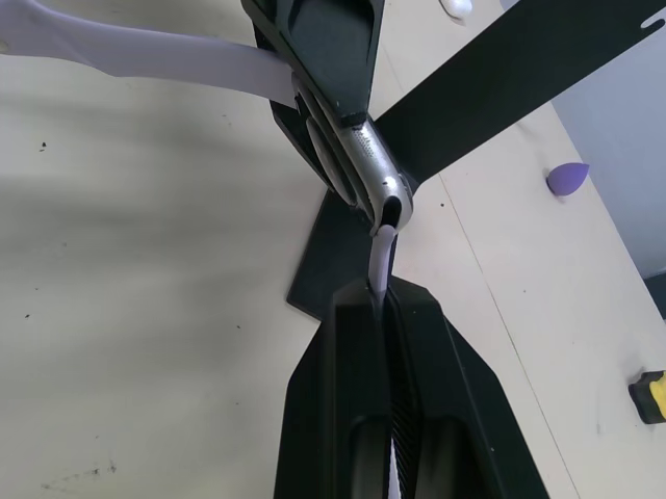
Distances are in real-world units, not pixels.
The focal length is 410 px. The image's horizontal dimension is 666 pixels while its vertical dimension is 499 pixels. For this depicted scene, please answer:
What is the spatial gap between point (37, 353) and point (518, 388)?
0.889 ft

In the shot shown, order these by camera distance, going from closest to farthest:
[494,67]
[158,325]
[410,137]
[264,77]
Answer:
[264,77]
[158,325]
[494,67]
[410,137]

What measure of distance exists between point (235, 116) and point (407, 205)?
159 millimetres

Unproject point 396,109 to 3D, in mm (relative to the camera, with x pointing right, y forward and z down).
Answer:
(35, 222, -74)

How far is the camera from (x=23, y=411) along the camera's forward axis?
0.113m

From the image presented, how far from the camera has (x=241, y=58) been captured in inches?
3.48

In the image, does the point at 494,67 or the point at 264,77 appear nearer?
the point at 264,77

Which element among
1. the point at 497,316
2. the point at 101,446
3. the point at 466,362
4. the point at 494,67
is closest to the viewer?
the point at 466,362

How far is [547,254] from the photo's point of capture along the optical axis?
15.61 inches

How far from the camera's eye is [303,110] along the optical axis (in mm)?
93

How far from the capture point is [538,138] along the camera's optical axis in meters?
0.525

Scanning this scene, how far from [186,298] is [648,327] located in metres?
0.571

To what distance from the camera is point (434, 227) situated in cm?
29.0

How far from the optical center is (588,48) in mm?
166

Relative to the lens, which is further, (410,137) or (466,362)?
(410,137)

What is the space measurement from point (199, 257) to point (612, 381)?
1.293 feet

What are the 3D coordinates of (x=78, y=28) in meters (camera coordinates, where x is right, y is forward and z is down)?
(-0.053, 0.085, -0.046)

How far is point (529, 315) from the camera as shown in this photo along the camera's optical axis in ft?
1.060

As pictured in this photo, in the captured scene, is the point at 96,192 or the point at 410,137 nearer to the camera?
the point at 96,192

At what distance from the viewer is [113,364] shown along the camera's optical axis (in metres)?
0.132

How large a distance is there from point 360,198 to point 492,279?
10.19 inches

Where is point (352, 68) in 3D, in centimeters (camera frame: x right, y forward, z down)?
(0.4, 7.7, -3.4)

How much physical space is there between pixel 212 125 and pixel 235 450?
0.473ft
